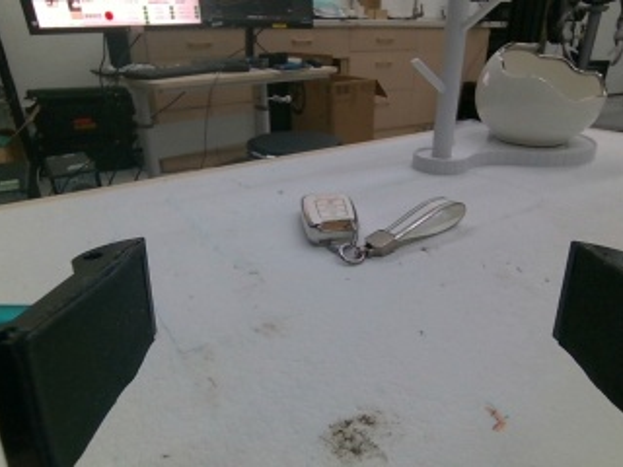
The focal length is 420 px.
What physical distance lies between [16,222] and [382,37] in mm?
2749

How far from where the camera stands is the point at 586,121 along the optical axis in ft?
1.491

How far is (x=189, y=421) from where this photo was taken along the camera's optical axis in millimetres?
151

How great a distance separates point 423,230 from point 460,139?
285mm

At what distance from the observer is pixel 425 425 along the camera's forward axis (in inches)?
5.92

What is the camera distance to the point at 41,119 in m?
2.030

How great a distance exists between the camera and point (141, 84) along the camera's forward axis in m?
1.365

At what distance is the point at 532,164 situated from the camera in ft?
1.577

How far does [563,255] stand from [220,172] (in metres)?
0.341

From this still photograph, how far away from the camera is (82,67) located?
2.154 meters

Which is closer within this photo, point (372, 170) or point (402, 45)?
point (372, 170)

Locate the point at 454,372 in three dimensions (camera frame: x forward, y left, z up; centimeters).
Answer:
(17.6, -6.0, -5.8)

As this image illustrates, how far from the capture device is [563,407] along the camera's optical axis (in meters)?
0.159

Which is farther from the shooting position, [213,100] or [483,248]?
[213,100]

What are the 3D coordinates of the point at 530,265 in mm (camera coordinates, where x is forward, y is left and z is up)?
(267, -139, -20)

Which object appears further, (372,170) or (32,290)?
(372,170)

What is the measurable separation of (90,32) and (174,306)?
1479 mm

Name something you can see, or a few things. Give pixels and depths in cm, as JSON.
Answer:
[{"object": "upright hook stand", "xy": [458, 67], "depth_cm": 41.0}]
